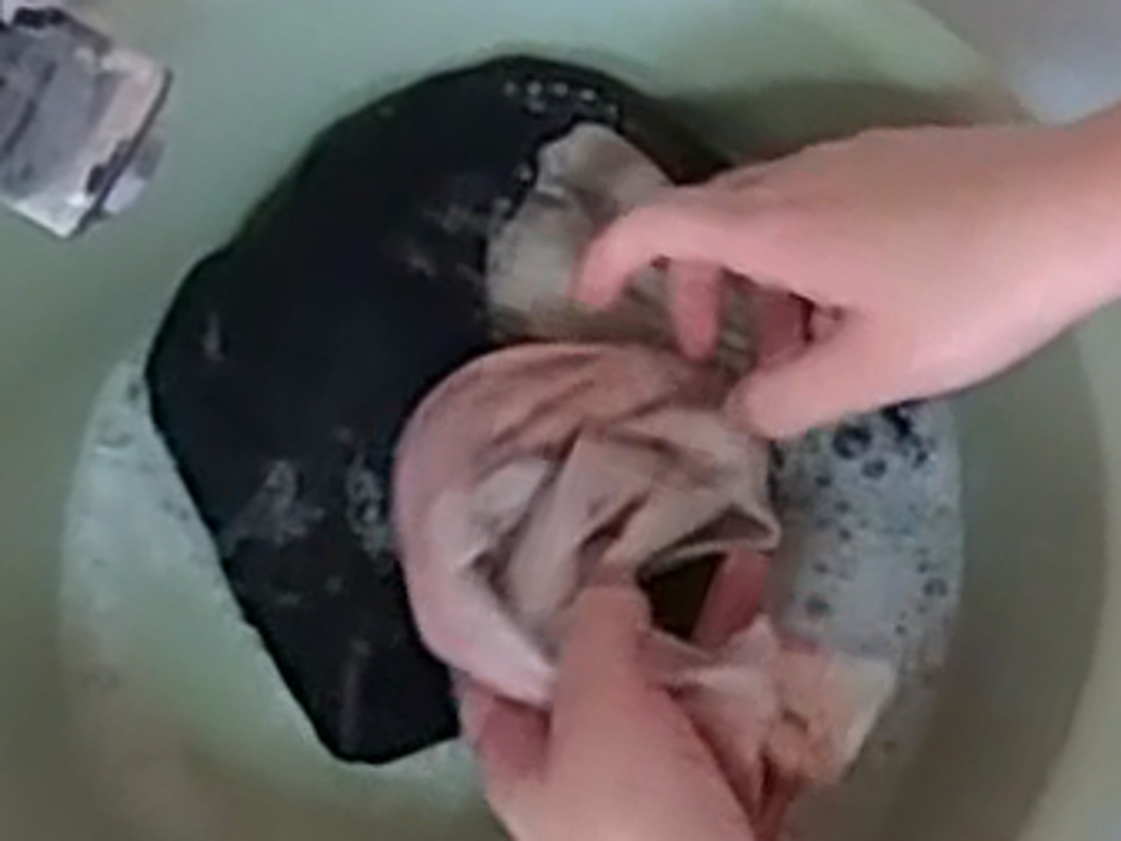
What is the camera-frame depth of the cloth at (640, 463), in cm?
49.5
